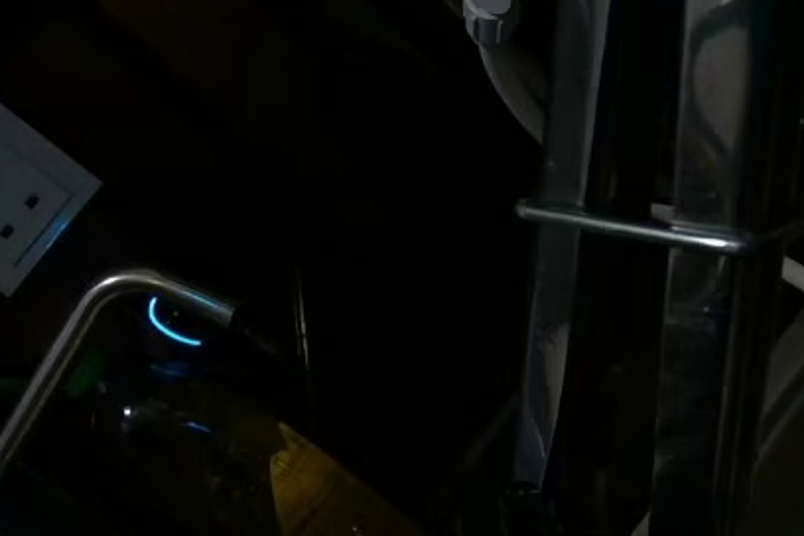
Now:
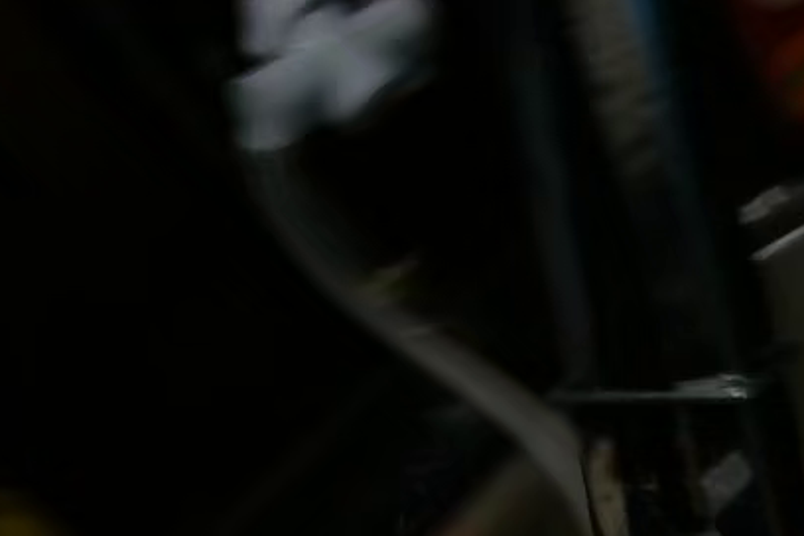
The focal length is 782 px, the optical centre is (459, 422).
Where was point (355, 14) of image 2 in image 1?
out of view
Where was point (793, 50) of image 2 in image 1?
out of view
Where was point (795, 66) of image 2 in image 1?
out of view
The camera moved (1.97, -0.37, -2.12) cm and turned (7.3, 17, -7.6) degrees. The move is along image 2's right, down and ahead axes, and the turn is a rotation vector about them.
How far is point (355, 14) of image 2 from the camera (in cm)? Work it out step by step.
In image 1: out of view, so can't triangulate
Depth by eye ≈ 29.6 cm
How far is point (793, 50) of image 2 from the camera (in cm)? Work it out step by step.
In image 1: out of view, so can't triangulate
Depth by eye ≈ 51.6 cm
